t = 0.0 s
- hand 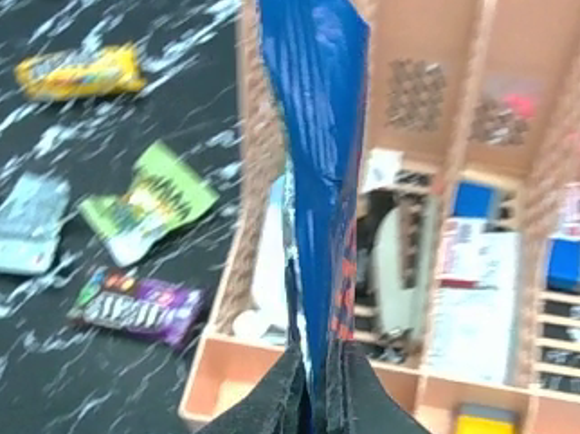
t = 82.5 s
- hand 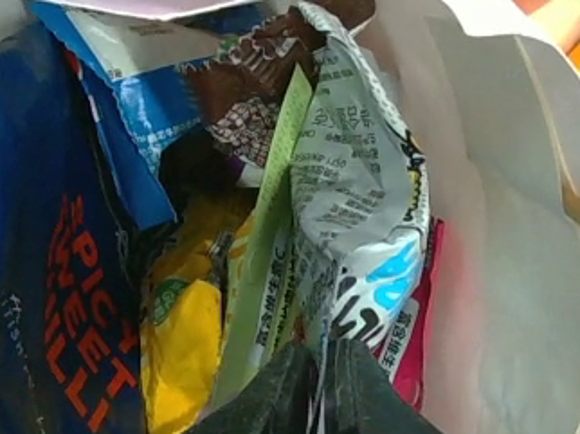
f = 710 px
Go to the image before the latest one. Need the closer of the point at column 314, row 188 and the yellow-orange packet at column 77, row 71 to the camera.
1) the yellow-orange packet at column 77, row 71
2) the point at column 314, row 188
2) the point at column 314, row 188

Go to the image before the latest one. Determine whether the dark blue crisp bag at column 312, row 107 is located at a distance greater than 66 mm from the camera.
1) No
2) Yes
2) Yes

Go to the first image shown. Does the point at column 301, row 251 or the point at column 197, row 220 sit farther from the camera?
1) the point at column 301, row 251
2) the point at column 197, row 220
2) the point at column 197, row 220

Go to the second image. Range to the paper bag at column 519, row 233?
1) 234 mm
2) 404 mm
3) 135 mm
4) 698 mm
3) 135 mm

